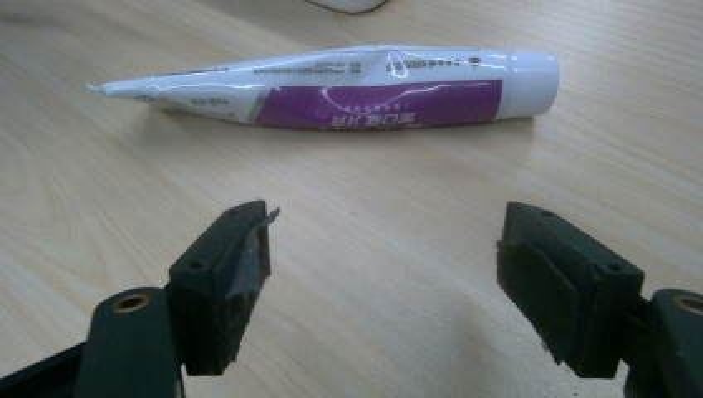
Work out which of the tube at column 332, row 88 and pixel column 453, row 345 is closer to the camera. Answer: pixel column 453, row 345
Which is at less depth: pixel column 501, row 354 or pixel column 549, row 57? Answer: pixel column 501, row 354
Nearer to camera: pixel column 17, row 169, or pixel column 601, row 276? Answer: pixel column 601, row 276
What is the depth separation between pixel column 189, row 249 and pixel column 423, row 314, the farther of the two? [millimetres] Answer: 58
